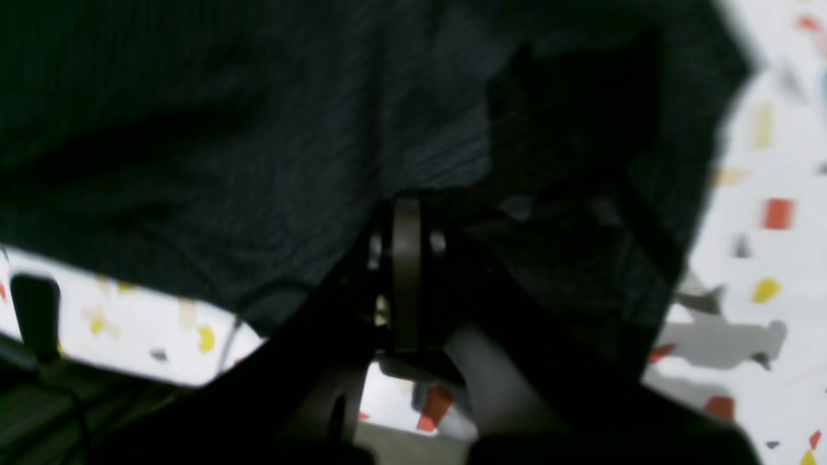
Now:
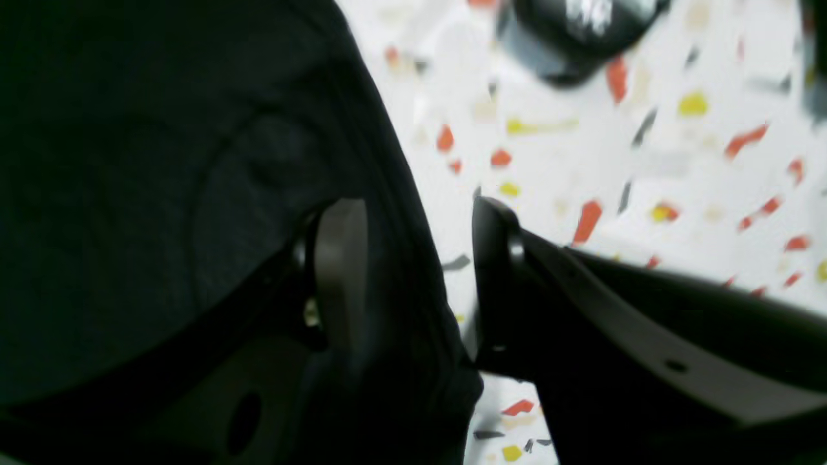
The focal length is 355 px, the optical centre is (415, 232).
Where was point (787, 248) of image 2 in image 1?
out of view
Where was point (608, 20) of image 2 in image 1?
out of view
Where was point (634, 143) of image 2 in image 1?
out of view
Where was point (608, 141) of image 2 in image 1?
out of view
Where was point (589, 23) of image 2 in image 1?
out of view
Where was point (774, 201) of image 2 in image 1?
out of view
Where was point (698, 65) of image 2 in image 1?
out of view
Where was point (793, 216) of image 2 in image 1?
out of view
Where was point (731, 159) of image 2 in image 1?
out of view
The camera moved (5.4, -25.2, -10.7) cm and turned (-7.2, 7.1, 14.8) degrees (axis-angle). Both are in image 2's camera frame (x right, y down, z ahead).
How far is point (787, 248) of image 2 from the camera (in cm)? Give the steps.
Same point in image 1: out of view, so can't triangulate
Depth by eye ≈ 16.5 cm
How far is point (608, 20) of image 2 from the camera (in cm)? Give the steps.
Same point in image 1: out of view, so can't triangulate
Depth by eye ≈ 12.3 cm
